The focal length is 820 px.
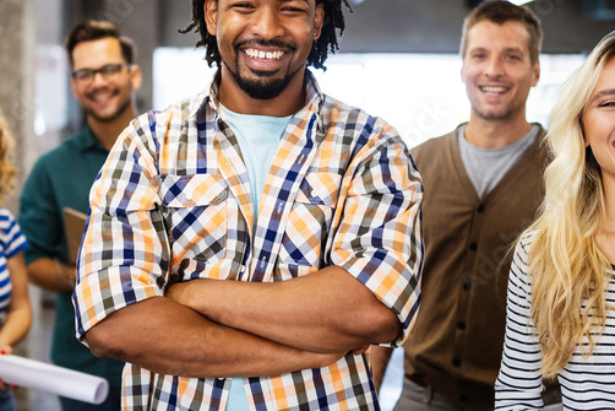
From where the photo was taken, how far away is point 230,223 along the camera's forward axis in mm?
1587

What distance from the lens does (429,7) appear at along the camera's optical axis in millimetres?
10578

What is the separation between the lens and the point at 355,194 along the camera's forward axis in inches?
63.7

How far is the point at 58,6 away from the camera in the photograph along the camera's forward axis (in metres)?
9.70

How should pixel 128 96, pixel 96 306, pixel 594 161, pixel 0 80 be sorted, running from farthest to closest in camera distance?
pixel 0 80 → pixel 128 96 → pixel 594 161 → pixel 96 306

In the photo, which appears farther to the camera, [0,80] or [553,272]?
[0,80]

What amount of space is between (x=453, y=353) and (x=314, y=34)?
3.39 ft

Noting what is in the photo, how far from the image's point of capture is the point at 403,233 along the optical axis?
1577mm

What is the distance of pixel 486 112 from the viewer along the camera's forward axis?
7.82 ft

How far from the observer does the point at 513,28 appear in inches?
94.0

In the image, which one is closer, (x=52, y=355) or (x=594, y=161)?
(x=594, y=161)

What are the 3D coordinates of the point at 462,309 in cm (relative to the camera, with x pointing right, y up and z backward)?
(43, -29, -234)

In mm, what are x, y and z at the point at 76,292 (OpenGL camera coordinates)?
(-440, -166, -1525)

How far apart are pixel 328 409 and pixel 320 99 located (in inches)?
24.8

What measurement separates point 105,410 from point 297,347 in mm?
1308

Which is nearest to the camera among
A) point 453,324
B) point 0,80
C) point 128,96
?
point 453,324

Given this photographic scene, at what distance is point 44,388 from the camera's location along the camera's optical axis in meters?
2.02

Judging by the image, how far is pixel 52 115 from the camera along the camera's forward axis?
965cm

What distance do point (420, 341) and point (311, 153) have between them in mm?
948

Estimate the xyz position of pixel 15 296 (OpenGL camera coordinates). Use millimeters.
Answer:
(-915, -284, -2491)

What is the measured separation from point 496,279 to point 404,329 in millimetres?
815

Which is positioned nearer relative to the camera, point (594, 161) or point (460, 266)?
point (594, 161)

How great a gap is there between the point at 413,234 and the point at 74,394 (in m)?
0.94
